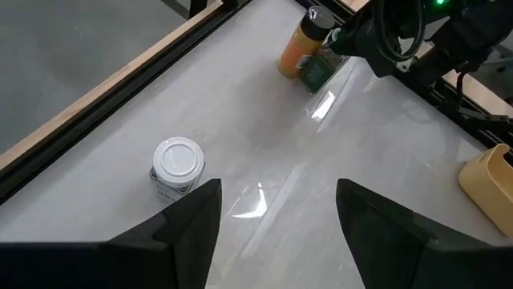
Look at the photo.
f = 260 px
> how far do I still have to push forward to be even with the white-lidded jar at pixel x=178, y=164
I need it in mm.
116 millimetres.
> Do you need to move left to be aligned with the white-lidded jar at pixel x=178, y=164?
Yes.
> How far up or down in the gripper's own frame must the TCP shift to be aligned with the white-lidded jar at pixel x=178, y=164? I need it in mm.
Down by 39 millimetres.
